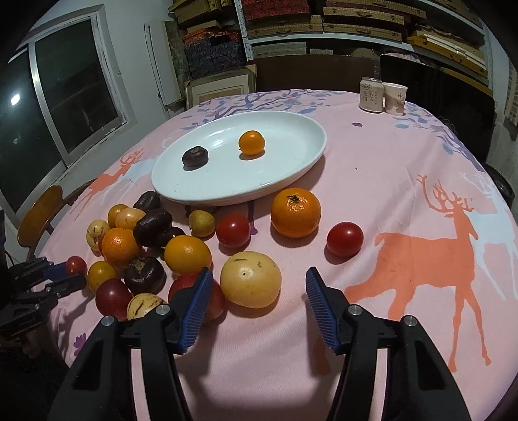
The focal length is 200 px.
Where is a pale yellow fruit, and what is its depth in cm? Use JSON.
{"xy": [251, 278], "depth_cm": 12.5}
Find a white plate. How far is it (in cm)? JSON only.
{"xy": [295, 139], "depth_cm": 29.4}
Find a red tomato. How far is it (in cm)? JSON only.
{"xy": [346, 235], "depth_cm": 14.4}
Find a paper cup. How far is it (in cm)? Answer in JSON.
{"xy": [394, 94], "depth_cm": 34.0}
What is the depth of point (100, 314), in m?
0.140
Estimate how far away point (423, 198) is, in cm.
17.6
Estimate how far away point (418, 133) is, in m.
0.291
